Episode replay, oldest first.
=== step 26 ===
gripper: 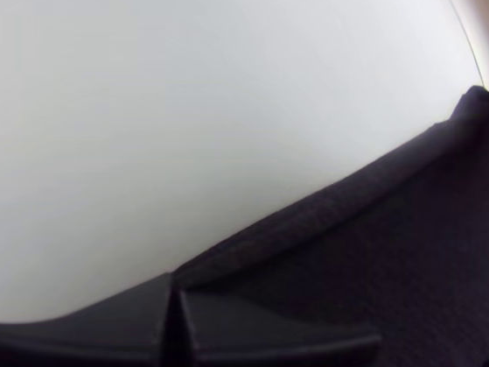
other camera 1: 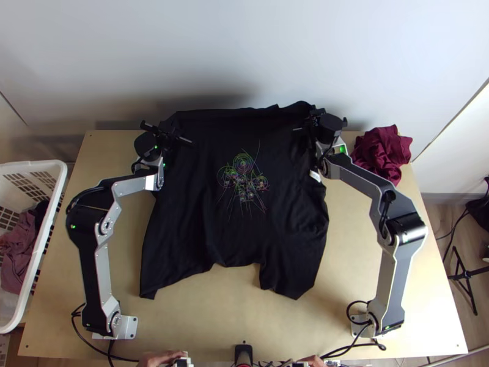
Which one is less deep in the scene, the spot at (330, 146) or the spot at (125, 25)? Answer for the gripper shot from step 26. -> spot at (125, 25)
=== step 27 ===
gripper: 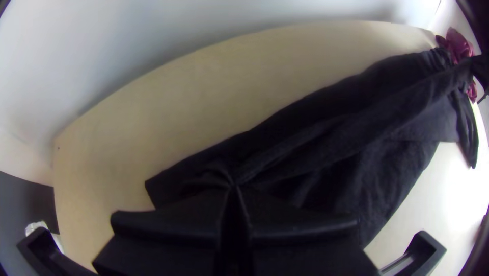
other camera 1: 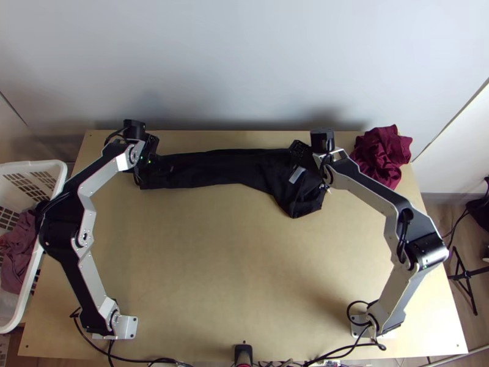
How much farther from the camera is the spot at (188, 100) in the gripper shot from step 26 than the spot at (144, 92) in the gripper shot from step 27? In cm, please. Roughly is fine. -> 4
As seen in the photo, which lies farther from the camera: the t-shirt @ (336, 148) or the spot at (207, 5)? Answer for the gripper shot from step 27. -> spot at (207, 5)
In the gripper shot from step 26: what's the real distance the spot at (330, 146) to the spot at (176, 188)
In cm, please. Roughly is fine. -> 15
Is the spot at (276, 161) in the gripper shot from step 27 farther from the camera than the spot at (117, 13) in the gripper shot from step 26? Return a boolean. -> false
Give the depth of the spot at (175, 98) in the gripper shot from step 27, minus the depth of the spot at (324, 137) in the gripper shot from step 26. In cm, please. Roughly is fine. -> -10
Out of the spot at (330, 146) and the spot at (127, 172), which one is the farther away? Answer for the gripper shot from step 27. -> spot at (127, 172)
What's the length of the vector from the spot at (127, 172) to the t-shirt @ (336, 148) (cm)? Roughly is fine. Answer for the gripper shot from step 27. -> 20
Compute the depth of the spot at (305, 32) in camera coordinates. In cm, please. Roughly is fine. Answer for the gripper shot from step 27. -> 19
